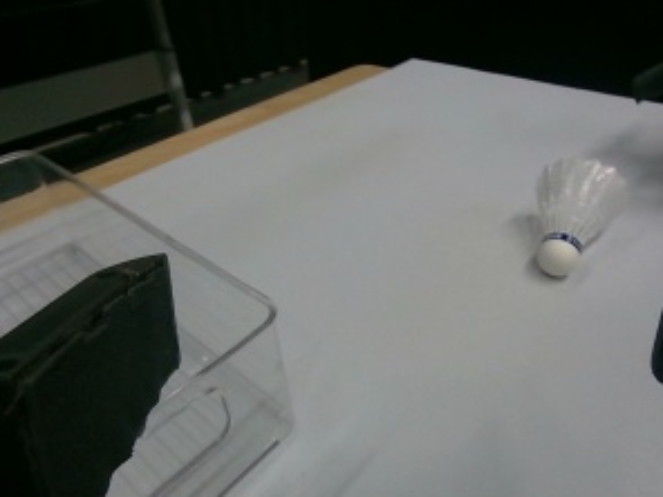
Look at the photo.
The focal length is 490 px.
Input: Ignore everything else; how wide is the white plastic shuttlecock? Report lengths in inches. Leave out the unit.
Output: 2.0
